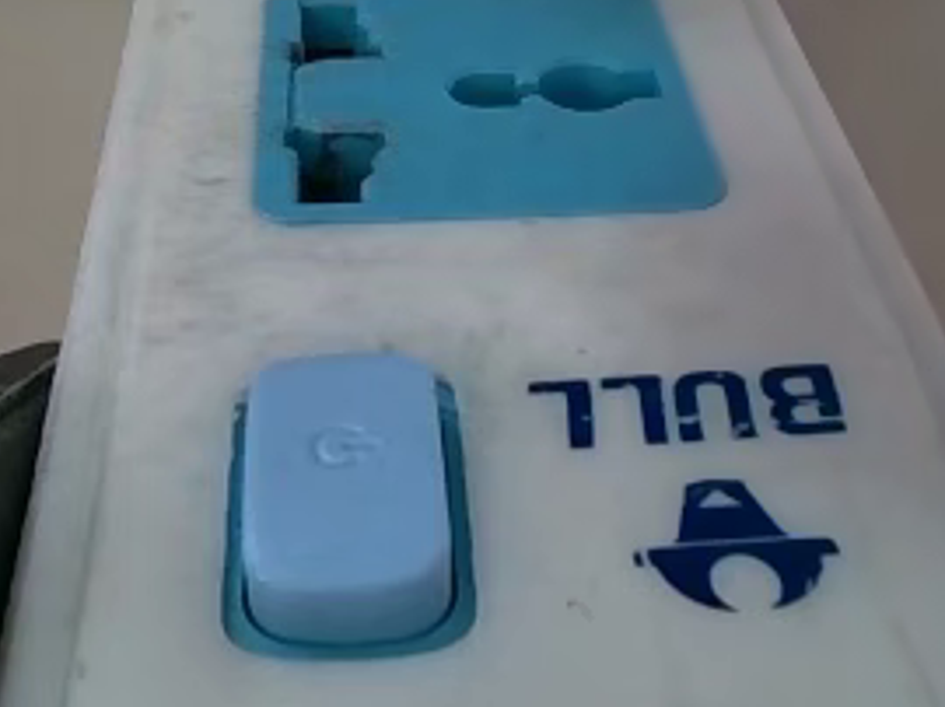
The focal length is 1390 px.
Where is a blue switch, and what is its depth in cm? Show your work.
Position in the image: (341, 565)
Endpoints: (239, 504), (449, 504)
Apparent size = 449 - 239 = 210 px
Real size ~ 1.1 cm
Depth = focal length * real size / apparent size = 1390 * 1.1 / 210 = 7.3 cm
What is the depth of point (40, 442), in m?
0.08
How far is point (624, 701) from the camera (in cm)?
6.6
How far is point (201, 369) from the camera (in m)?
0.08
